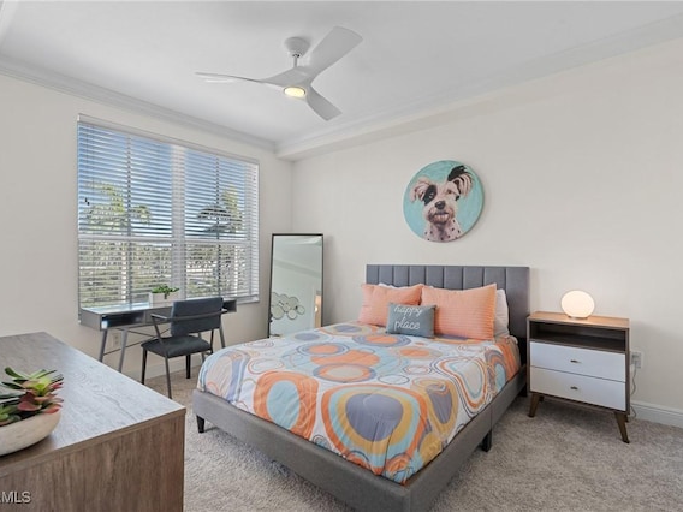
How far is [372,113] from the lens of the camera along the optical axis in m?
3.83

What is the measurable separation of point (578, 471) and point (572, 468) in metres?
0.04

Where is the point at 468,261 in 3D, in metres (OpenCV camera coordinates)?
(1.23, 0.05, 3.63)

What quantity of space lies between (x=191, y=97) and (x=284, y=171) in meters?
1.78

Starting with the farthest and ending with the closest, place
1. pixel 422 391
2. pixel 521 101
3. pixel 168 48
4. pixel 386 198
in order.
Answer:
pixel 386 198 → pixel 521 101 → pixel 168 48 → pixel 422 391

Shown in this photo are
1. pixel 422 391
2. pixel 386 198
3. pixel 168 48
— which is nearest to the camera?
pixel 422 391

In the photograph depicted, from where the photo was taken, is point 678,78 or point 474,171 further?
point 474,171

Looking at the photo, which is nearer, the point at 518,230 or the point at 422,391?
the point at 422,391

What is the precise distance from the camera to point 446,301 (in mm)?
3185

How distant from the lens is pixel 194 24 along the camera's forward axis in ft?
7.70

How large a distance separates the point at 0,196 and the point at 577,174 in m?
4.51

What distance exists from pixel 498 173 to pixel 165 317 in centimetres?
321

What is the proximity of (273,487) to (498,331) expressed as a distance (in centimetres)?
212

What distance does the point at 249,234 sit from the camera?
4.67m

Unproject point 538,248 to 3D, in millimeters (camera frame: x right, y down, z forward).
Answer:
(1703, -68, 3270)

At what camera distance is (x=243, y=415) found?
7.04 ft

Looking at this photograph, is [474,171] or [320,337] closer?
[320,337]

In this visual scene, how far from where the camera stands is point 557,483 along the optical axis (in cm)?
203

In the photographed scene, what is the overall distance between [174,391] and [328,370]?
1.96 meters

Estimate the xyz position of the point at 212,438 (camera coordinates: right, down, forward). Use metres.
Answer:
(-0.86, 1.21, 2.46)

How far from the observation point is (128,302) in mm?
3492

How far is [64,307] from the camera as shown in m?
3.09

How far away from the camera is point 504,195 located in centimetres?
343
